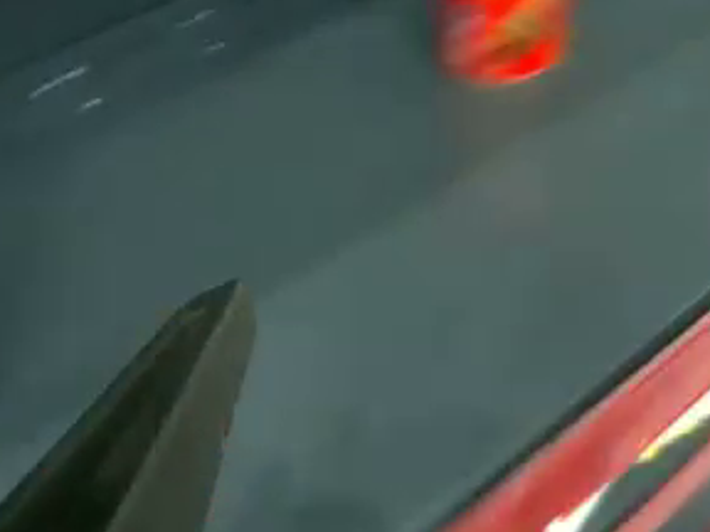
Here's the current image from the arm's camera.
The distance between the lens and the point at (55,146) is 18.5 in.
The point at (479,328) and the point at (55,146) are 9.9 in apart.
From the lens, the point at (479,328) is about 14.5 in away.
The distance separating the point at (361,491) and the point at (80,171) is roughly 9.5 in.
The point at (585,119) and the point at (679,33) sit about 4.2 in from each other.
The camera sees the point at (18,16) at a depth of 16.7 in.
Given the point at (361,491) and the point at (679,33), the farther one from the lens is the point at (679,33).
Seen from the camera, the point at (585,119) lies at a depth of 17.7 in.
